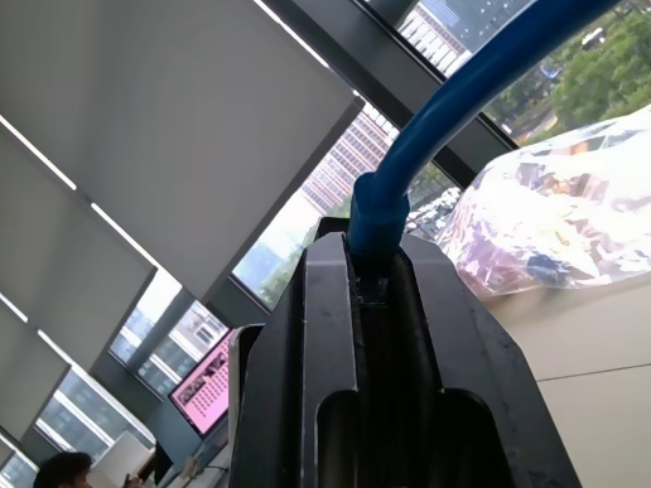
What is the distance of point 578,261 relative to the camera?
19.52 inches

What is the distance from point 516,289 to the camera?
1.821ft

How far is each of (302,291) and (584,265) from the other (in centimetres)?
48.8

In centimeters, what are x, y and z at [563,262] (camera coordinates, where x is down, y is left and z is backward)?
(1.9, -24.3, -50.9)

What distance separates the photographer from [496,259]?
58.0 centimetres

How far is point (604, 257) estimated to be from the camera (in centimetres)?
47.2

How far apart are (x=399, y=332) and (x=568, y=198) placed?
0.520 meters

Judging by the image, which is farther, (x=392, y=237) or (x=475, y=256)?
(x=475, y=256)

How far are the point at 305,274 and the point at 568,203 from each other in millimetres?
525

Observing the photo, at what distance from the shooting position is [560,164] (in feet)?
1.806

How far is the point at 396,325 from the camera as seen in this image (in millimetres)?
79

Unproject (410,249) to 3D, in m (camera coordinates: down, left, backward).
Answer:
(0.001, -0.014, -0.084)

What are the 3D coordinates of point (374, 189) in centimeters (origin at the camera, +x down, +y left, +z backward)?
(-0.8, -0.7, -7.6)

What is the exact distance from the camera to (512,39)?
0.061 meters

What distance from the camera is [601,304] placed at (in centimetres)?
45.4

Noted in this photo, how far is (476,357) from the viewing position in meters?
0.065

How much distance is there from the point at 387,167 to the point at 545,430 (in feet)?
0.130

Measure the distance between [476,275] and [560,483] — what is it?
56.7 cm

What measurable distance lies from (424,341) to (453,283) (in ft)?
0.040
